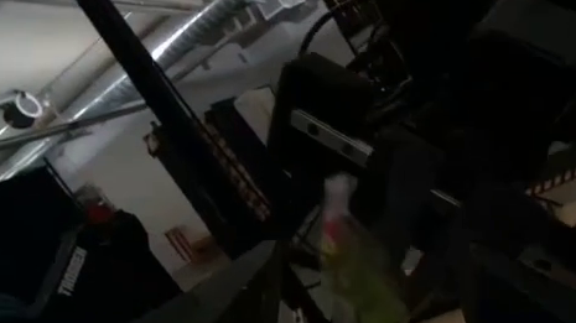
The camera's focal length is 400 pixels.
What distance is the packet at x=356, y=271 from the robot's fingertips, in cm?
1.6 cm
